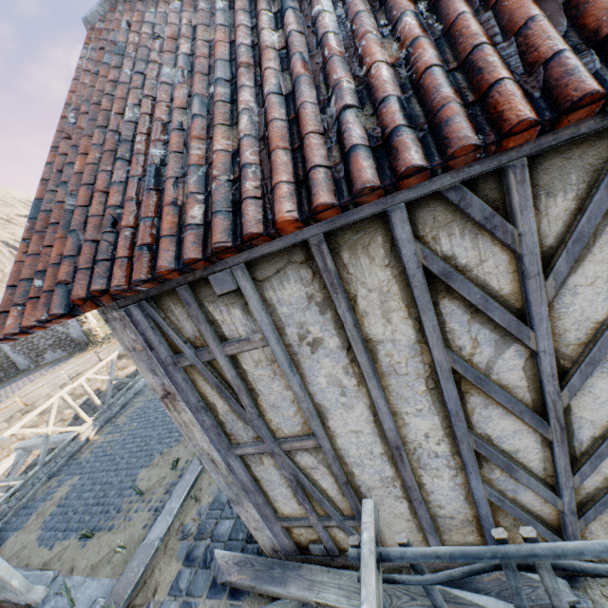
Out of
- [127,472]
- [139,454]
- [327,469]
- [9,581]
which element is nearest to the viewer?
[327,469]

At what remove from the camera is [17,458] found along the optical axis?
8.56 metres

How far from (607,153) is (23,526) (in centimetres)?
821

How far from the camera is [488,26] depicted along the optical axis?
1274 millimetres

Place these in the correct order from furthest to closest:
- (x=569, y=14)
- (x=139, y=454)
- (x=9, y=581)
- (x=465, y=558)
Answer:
(x=139, y=454), (x=9, y=581), (x=465, y=558), (x=569, y=14)

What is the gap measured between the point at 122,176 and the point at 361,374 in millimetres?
2192

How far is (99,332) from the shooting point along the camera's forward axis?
55.0 feet

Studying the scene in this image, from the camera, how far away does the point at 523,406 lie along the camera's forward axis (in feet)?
5.56

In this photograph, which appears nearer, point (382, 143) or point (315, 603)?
point (382, 143)

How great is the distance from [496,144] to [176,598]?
4508 millimetres

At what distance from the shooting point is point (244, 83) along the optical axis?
187cm

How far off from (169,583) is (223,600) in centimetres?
77

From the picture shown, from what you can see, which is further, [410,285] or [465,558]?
[465,558]

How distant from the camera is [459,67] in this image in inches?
50.1

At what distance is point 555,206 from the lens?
1274 millimetres

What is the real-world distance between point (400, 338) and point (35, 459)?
57.8 ft

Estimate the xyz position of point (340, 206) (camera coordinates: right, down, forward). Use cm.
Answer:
(16, -43, 133)

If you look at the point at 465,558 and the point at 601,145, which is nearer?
the point at 601,145

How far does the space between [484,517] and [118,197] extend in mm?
3373

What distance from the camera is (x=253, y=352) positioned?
1.97m

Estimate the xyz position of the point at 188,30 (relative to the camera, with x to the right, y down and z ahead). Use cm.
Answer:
(-97, -230, 256)

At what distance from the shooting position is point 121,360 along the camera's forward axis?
15461 mm

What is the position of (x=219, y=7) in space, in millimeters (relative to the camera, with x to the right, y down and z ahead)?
(-659, -2327, 2383)
